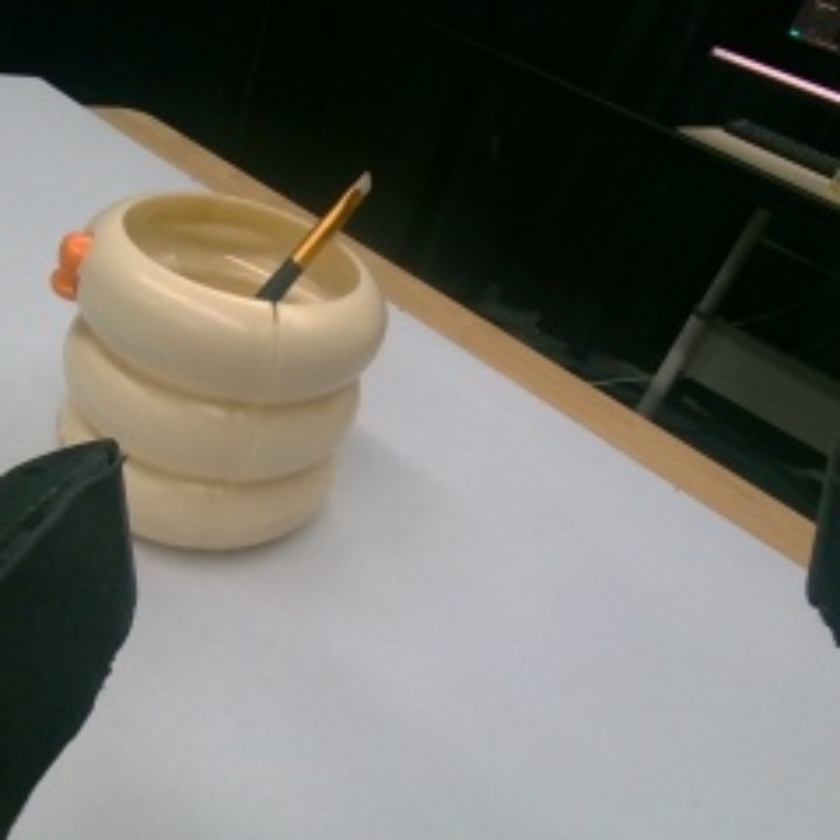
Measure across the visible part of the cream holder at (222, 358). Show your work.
Actual span ≈ 13.1 cm
Edge pixels: (209, 192), (237, 548)
Span in the image = √((237 - 209)² + (548 - 192)²) = 357 px
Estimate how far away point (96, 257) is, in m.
0.22
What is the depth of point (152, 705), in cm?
21.6
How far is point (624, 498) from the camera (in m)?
0.39
